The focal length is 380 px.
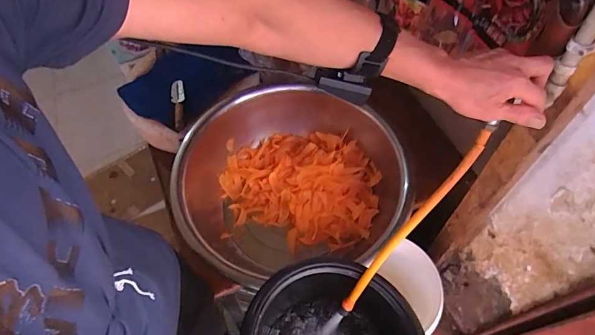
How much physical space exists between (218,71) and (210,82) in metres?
0.041

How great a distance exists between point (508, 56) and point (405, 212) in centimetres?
44.4

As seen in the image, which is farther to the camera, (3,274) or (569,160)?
(569,160)

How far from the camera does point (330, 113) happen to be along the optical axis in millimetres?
1045

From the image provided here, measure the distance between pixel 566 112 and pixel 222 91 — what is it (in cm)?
85.9

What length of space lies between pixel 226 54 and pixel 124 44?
0.825 m

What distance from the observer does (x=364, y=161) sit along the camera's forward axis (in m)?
1.012

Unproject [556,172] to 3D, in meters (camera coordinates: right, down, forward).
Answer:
(0.450, 0.009, 0.656)

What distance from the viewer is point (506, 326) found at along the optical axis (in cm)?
92.9

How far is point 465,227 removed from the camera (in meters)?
0.919

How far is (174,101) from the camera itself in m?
1.085

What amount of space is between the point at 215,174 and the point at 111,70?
123.0 cm

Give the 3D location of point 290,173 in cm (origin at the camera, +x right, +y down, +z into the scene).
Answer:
(-2.0, 1.5, 100.9)

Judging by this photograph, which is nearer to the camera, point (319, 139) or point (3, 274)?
point (3, 274)

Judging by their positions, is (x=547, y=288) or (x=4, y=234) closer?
(x=4, y=234)

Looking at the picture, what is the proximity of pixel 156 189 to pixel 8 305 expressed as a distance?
160.5 cm

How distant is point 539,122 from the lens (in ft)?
1.491

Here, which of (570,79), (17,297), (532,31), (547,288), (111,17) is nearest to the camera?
(17,297)

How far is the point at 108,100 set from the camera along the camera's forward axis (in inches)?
79.64

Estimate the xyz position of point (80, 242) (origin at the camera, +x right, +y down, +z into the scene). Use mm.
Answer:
(-180, 62, 316)

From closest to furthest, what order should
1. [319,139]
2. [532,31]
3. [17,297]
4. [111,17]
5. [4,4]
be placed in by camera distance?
[4,4] < [17,297] < [111,17] < [532,31] < [319,139]

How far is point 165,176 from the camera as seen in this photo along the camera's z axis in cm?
108.7

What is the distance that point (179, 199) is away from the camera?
2.783 feet
